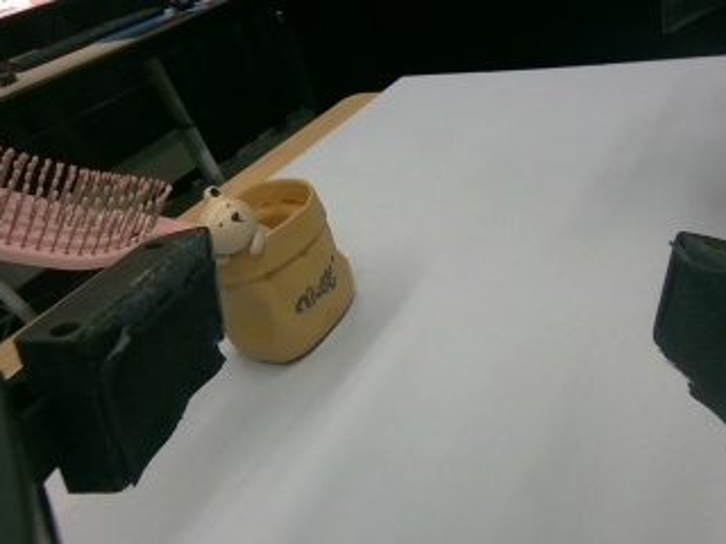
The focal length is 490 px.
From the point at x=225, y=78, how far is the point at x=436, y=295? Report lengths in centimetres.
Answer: 224.9
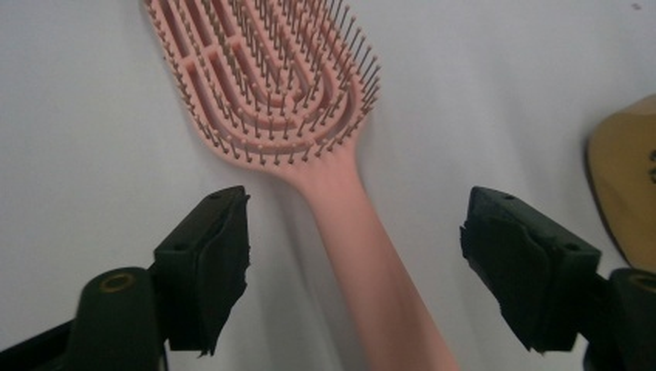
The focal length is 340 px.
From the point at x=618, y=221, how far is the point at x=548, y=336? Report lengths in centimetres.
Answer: 10.5
